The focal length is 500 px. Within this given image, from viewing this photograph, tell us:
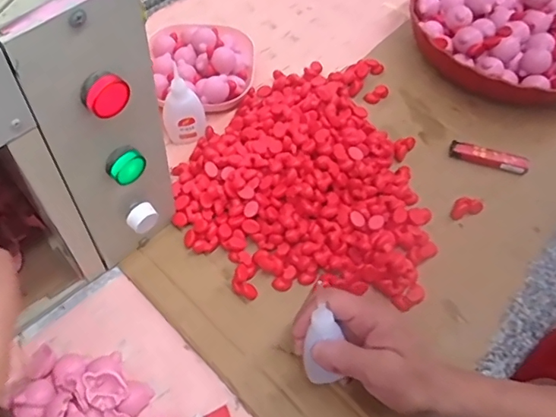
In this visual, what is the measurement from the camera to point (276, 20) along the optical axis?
2.222ft

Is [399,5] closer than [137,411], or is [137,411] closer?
[137,411]

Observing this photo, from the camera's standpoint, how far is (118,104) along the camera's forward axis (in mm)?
297

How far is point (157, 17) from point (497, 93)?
440 mm

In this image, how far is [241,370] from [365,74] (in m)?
0.370

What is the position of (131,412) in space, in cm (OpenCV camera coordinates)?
(-12.1, 16.6, 40.4)

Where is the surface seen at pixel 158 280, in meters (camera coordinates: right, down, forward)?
(-0.114, 0.068, 0.465)

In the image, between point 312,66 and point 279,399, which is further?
point 312,66

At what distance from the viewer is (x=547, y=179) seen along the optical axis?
1.895ft

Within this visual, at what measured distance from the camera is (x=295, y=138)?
52.2 centimetres

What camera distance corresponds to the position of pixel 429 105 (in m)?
0.617

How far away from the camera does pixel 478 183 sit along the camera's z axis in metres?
0.567

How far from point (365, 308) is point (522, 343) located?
18.0 cm

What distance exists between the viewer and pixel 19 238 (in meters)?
0.442

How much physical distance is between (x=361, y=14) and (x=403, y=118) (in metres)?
0.191

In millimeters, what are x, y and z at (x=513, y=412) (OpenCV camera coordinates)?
(166, 147, 401)

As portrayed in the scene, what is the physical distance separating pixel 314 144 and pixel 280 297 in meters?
0.157

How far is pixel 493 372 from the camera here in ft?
1.529

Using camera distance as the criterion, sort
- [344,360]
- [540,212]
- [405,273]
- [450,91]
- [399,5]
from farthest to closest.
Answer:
[399,5] → [450,91] → [540,212] → [405,273] → [344,360]

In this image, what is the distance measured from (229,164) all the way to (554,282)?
0.326 metres

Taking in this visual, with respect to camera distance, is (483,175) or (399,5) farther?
(399,5)

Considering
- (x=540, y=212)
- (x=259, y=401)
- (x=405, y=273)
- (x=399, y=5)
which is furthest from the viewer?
(x=399, y=5)

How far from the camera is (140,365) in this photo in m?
0.430
